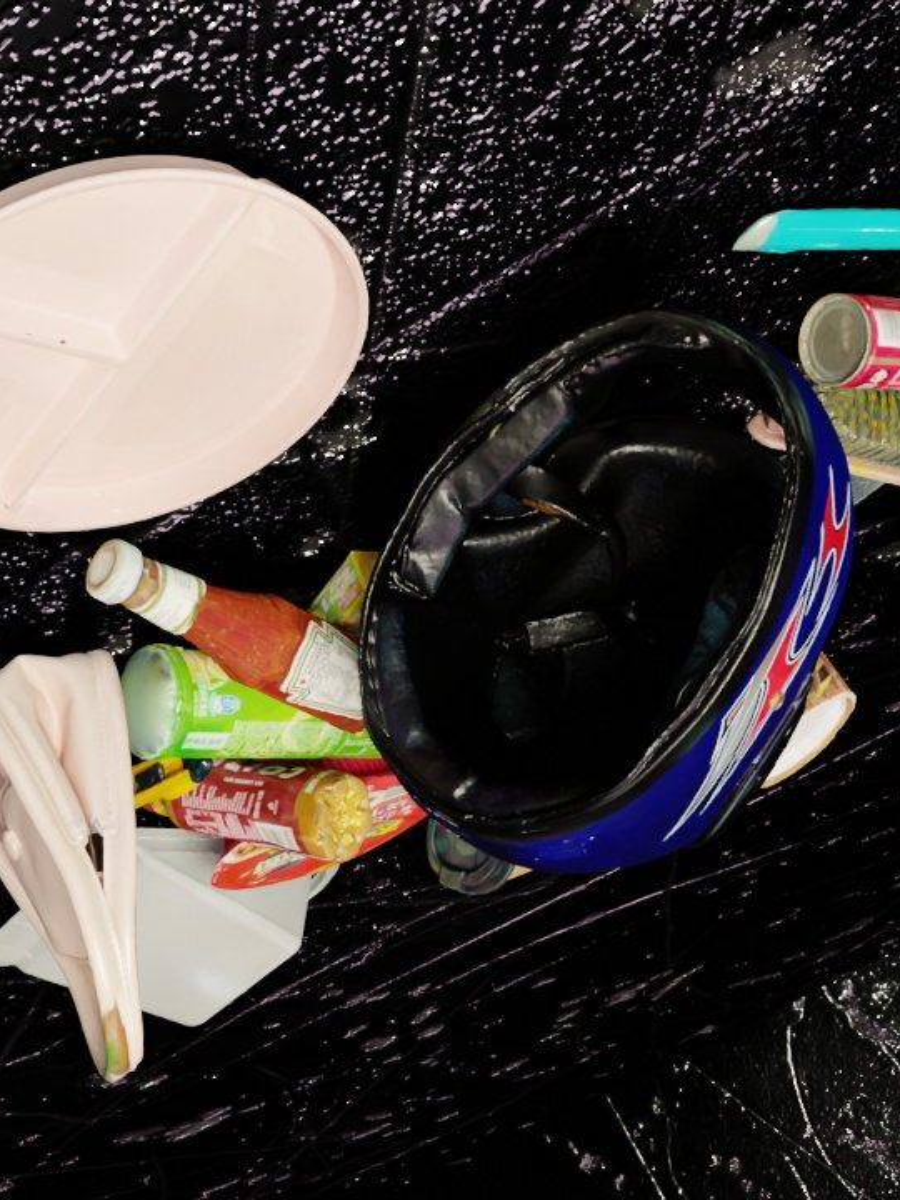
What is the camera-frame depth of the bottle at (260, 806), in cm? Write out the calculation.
Opposite edges: (151, 807), (358, 853)
Actual span parallel to the image plane ≈ 14.1 cm
Span in the image = sqrt((358 - 151)^2 + (853 - 807)^2) = 212 px
Focal length ≈ 1530 px
Depth = focal length * actual span / span in the image = 1530 * 14.1 / 212 = 101.8 cm
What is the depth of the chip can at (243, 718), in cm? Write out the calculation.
Opposite edges: (127, 733), (366, 733)
Actual span parallel to the image plane ≈ 15.4 cm
Span in the image = 366 - 127 = 239 px
Depth = focal length * actual span / span in the image = 1530 * 15.4 / 239 = 98.6 cm
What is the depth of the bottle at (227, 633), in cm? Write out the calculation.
Opposite edges: (90, 559), (361, 694)
Actual span parallel to the image plane ≈ 17.5 cm
Span in the image = sqrt((361 - 90)^2 + (694 - 559)^2) = 303 px
Depth = focal length * actual span / span in the image = 1530 * 17.5 / 303 = 88.4 cm
